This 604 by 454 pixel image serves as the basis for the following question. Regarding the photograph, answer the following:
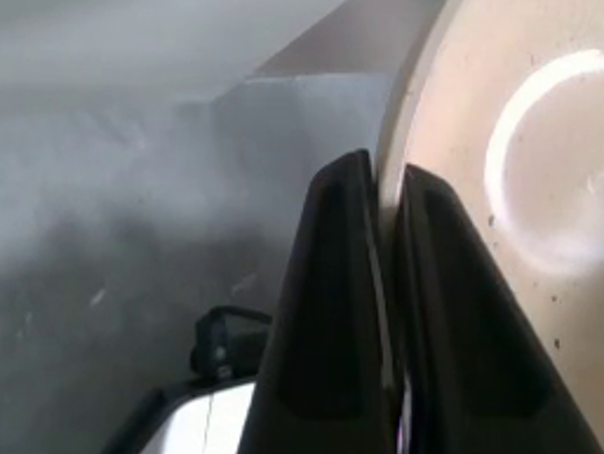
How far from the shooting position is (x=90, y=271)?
72.7 centimetres

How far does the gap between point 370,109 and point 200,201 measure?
8.71 inches

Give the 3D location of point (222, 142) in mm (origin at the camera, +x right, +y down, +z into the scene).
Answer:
(-80, -86, 778)

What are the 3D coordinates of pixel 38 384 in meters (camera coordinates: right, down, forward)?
(-0.242, 0.145, 0.711)

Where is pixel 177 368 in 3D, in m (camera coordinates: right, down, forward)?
(-0.123, 0.139, 0.763)

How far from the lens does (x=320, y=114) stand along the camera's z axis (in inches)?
32.42

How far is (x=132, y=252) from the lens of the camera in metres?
0.743

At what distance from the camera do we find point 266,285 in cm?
80.4

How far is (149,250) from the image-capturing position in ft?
2.461

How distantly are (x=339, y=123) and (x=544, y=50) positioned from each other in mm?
663

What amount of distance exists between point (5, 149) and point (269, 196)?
25.8 centimetres

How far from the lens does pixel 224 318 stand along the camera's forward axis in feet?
1.901

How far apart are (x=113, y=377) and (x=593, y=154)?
0.626 m

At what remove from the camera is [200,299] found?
77.2 centimetres

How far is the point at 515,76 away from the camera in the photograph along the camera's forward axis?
0.175 meters

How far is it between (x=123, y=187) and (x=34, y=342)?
16.5 cm

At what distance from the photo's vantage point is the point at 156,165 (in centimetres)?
75.0
